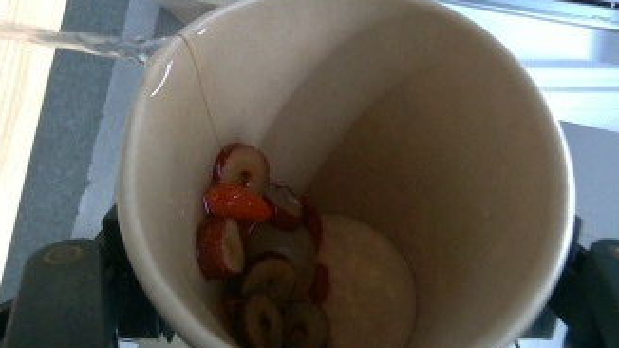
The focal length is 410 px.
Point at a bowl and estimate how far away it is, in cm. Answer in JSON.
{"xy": [344, 75], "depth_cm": 11.5}
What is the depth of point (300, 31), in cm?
10.0
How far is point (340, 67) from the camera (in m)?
0.113
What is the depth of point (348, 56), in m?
0.108
